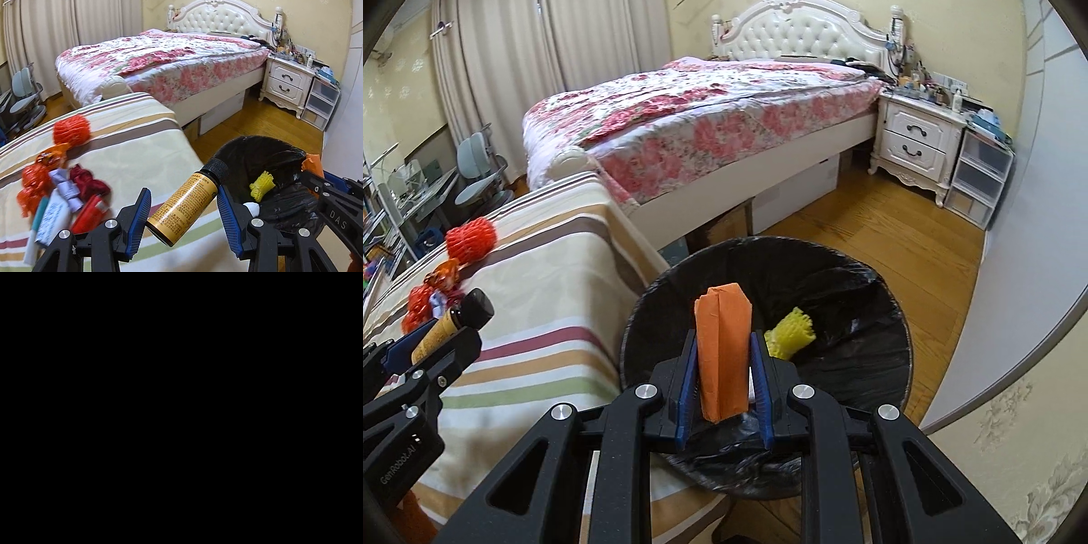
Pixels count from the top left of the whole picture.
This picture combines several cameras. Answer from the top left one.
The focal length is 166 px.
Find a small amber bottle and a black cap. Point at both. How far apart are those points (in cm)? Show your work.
Small amber bottle: at (182, 209), depth ≈ 9.5 cm
Black cap: at (215, 168), depth ≈ 11.7 cm
Difference across the image ≈ 3.2 cm
Depth difference = 11.7 - 9.5 = 2.2 cm
Total distance = √(difference across the image² + depth difference²) = √(3.2² + 2.2²) = 3.9 cm
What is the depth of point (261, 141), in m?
0.37
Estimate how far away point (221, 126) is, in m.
1.34
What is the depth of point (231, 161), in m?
0.36
